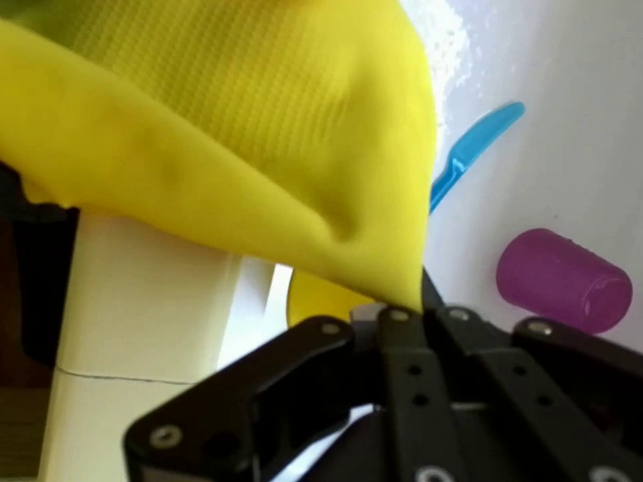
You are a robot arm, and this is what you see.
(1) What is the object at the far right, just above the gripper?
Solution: It is a purple plastic cup lying on its side.
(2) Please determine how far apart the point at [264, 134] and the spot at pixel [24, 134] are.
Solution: 64 millimeters
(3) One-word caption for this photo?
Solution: Gripper
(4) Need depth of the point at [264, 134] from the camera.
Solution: 147 millimeters
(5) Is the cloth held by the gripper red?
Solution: No, the cloth is yellow.
